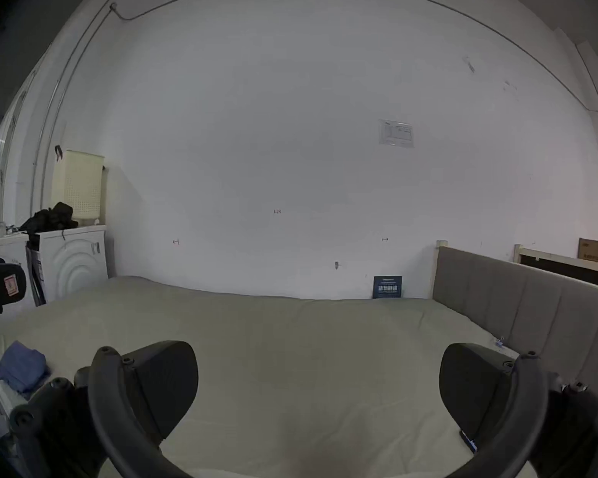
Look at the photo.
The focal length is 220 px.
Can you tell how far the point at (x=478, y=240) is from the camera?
Around 113.0 centimetres.
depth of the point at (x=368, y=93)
Around 109.1 centimetres.
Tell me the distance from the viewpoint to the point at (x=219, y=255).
Around 121.0 centimetres.
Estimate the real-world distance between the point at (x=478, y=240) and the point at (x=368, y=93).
Around 121.2 centimetres.
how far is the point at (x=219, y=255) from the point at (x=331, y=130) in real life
Around 95.4 centimetres.
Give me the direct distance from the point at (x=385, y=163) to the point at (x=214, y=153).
Around 99.3 centimetres.
